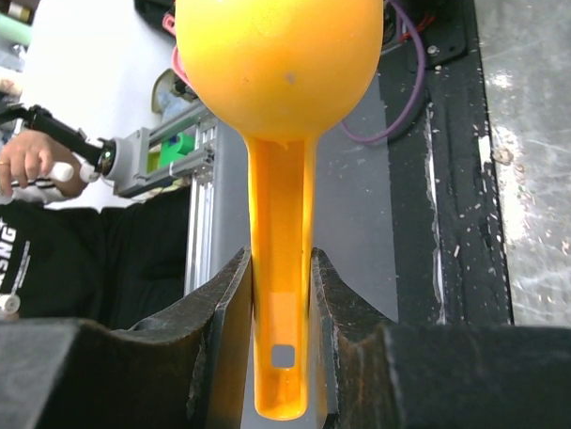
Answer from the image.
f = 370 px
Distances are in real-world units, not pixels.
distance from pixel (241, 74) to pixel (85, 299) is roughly 1.02 metres
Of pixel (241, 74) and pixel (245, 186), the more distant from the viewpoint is pixel (245, 186).
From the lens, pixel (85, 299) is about 0.94 metres away.
